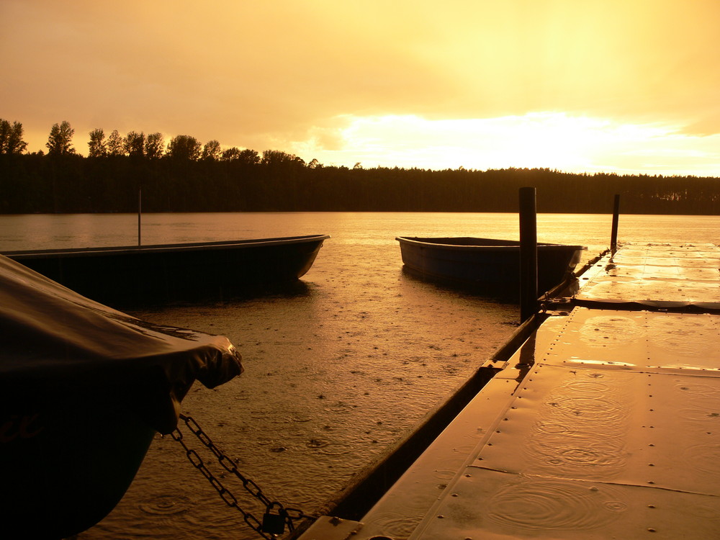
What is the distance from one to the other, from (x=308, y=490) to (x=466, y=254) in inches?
505

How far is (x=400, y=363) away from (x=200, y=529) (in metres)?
4.70

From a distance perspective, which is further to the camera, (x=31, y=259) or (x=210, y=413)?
(x=31, y=259)

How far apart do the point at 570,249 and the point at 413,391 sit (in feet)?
31.6

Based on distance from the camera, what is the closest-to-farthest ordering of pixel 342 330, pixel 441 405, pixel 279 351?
1. pixel 441 405
2. pixel 279 351
3. pixel 342 330

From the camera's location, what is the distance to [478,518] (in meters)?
2.58

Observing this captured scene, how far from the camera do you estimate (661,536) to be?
7.92 feet

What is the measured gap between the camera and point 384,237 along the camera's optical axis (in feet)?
178

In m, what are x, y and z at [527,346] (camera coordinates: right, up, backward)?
(1.71, -0.78, -6.16)

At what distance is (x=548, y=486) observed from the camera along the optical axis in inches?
114

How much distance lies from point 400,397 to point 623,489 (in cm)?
377

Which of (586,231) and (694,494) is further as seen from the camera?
(586,231)

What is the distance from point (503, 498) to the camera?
9.08 ft

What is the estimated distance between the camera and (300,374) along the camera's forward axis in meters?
7.61

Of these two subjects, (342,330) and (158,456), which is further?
(342,330)

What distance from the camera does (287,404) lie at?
20.7ft

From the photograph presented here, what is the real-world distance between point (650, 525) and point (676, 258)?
59.6 ft

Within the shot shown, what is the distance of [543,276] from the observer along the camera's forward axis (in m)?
15.1

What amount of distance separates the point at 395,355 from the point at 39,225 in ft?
242

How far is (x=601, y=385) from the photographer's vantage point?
4.53 meters

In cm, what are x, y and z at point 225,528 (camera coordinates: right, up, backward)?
(-85, -164, -382)

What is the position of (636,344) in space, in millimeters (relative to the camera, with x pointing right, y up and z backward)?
(2736, -737, -5953)

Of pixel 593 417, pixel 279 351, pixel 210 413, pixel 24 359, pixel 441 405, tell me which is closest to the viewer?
pixel 24 359
